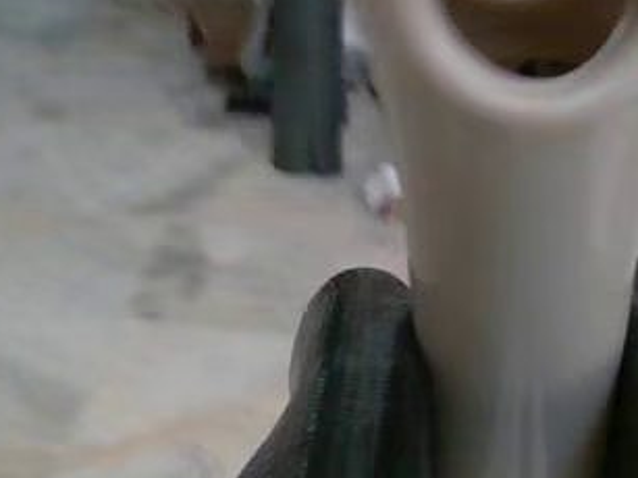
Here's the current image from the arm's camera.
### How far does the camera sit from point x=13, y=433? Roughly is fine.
Close to 104 cm.

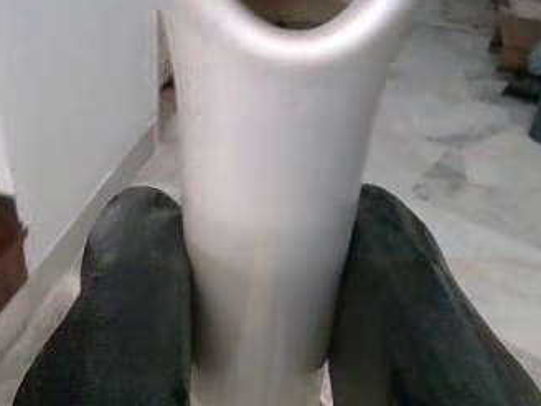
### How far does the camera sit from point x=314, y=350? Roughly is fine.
Close to 9 cm.

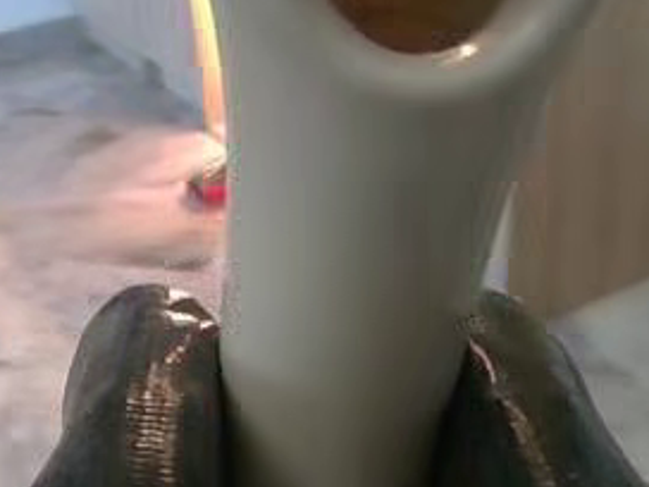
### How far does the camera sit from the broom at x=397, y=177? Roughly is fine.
Close to 6 cm.

